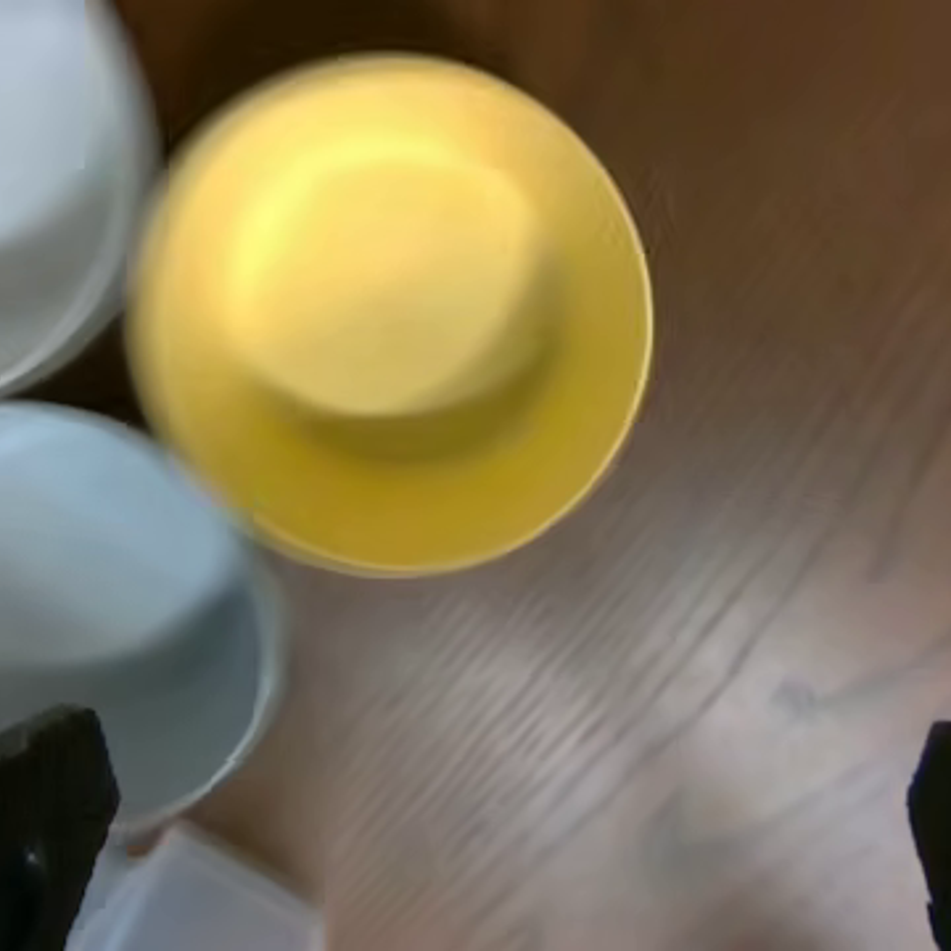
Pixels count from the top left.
How far across, left or right, is the white cup at (6,571) from the jaws?
(a) 6 inches to the right
(b) 6 inches to the left
b
Along the tool's pointing axis, how far past the tip is the white cup at (6,571)?
(a) 44 inches
(b) 11 inches
(c) 22 inches
(d) 5 inches
d
